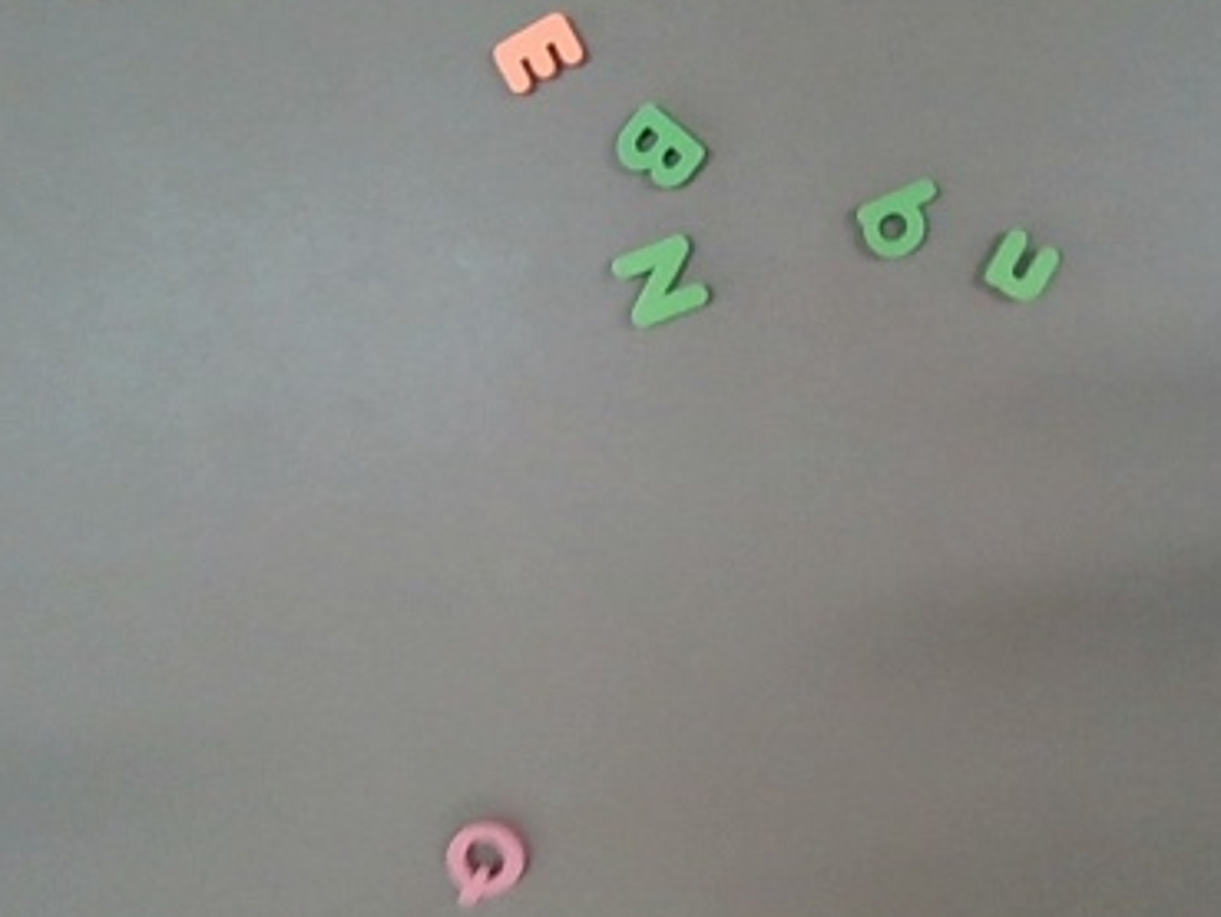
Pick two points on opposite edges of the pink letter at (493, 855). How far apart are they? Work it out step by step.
Real size ≈ 3.7 cm
Endpoints: (447, 873), (525, 844)
Apparent size = sqrt((525 - 447)^2 + (873 - 844)^2) = 83 px
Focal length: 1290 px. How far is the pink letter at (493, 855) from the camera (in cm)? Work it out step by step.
Distance = focal length * real size / apparent size = 1290 * 3.7 / 83 = 57.5 cm
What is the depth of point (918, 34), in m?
0.505
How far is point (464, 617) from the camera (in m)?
0.543
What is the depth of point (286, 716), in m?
0.549
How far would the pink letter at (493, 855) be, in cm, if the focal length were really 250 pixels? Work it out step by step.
Distance = focal length * real size / apparent size = 250 * 3.7 / 83 = 11.1 cm
